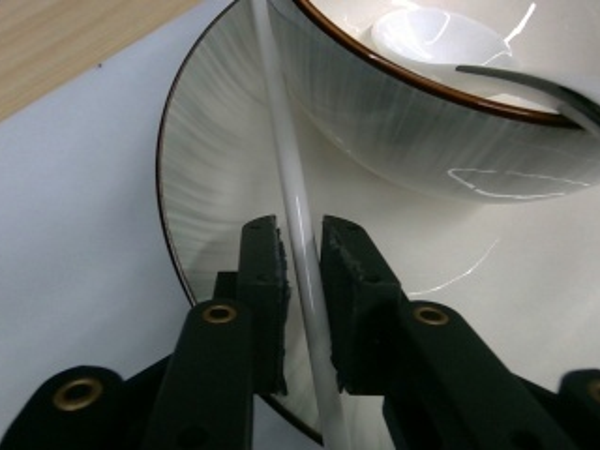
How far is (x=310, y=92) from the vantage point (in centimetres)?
9.8

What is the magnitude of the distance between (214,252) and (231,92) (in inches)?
2.28

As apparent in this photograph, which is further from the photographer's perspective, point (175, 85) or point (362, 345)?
point (175, 85)

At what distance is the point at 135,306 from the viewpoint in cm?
12.5

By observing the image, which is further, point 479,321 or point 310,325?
point 479,321

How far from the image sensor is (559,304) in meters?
0.131

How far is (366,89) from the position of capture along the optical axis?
80 mm

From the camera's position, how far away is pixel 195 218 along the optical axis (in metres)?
0.113

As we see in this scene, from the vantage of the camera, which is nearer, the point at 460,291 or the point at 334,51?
the point at 334,51

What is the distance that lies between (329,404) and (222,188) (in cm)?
7.1

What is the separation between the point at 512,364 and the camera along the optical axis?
0.122 meters

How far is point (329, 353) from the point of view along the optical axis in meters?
0.085

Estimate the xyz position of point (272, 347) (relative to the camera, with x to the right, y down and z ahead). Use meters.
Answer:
(-0.005, 0.023, 0.075)

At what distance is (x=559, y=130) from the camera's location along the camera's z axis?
2.79 inches

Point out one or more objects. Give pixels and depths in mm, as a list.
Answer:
- thin white stick (280, 113): 108 mm
- saucer (224, 160): 129 mm
- cup (430, 120): 77 mm

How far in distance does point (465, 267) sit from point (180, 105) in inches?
4.04

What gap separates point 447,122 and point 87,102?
0.458 feet

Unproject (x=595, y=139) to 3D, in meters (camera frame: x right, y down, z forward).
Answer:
(0.049, -0.014, 0.073)
